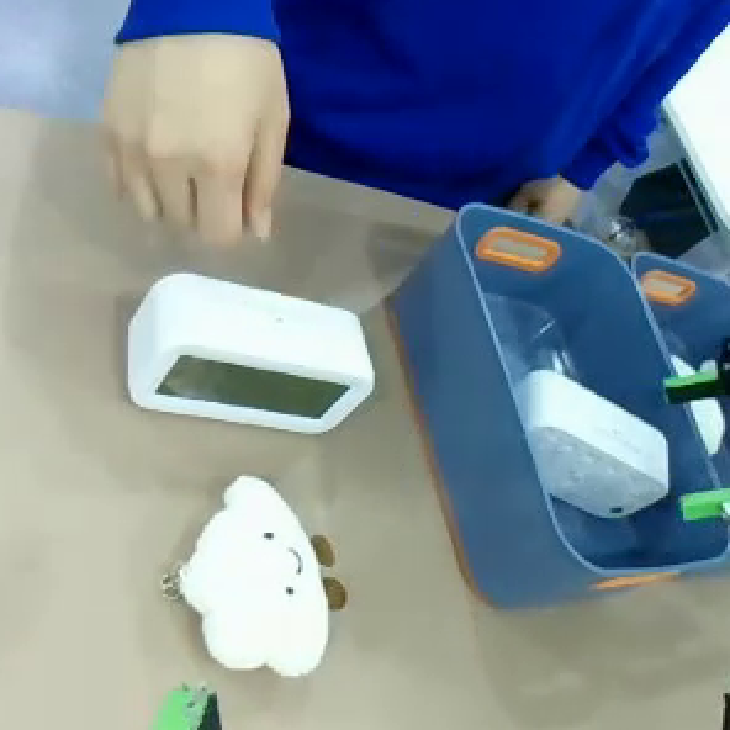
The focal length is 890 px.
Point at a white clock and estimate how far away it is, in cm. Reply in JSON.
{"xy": [218, 348], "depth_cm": 45.2}
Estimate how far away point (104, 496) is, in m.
0.447
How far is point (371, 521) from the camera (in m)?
0.557
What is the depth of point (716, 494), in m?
0.558
